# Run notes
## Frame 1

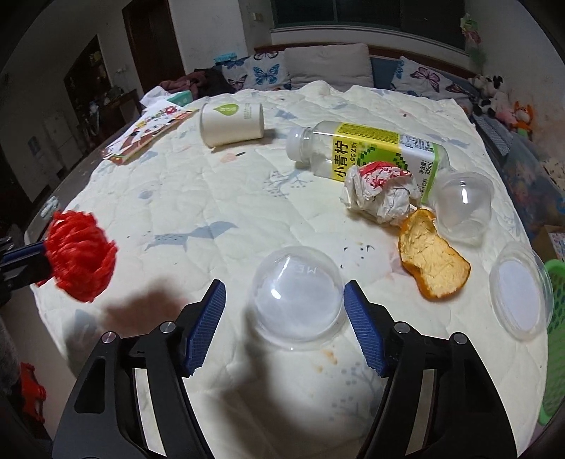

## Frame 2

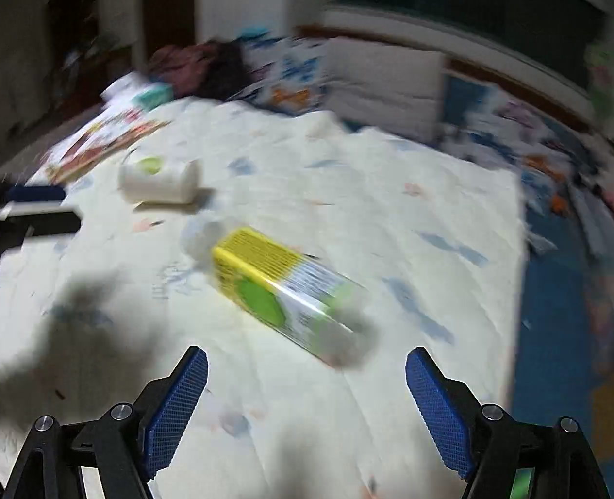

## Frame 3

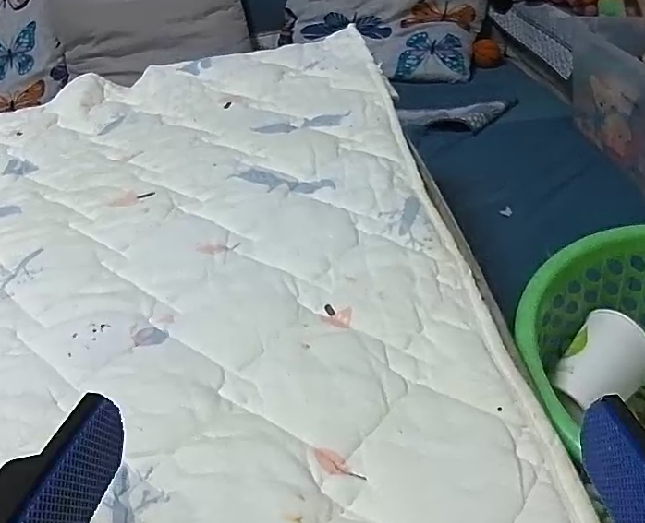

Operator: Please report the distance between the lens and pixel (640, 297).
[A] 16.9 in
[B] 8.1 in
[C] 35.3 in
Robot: A
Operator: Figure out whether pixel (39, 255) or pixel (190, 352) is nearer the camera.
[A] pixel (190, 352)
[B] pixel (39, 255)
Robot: A
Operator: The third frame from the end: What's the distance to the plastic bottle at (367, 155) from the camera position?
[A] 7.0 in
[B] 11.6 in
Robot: A
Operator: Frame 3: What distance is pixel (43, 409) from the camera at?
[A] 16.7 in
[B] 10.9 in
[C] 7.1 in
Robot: B
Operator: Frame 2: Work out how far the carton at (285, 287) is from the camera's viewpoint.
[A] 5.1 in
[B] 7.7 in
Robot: B
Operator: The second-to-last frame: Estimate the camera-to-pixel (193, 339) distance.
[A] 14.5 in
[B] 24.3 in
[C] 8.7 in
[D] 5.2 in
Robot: C
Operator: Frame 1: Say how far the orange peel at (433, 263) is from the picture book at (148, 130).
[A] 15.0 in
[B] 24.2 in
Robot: B
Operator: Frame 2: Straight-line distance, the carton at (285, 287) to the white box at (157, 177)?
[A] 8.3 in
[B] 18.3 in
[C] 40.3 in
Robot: A
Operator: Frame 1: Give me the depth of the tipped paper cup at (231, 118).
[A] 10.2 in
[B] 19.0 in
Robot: A
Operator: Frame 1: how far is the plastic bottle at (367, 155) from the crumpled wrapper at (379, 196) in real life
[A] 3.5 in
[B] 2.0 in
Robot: B
